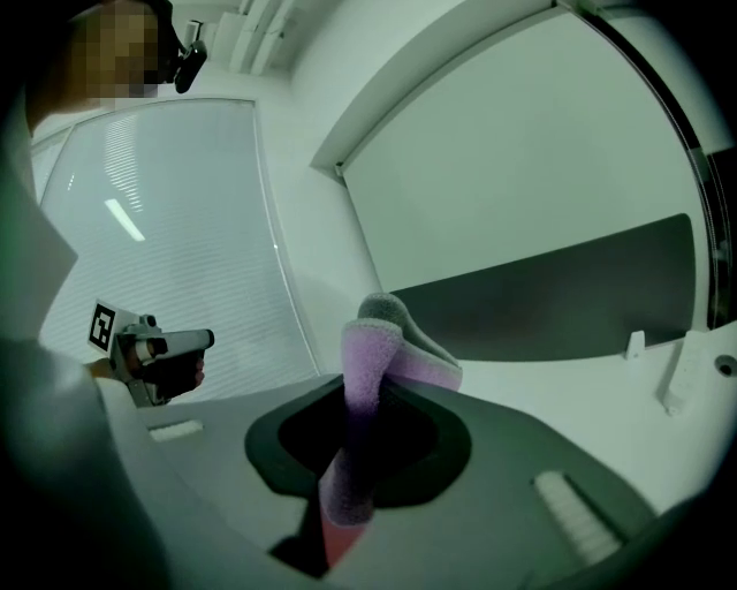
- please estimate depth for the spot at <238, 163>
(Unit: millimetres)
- 614 mm.
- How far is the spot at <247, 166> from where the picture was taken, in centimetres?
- 63.8 cm.
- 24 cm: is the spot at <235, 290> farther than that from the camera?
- Yes.
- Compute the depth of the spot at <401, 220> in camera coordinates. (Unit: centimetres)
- 72.5 cm.
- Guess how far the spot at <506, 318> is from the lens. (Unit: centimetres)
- 34.6 cm.
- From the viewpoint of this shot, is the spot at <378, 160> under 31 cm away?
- No.
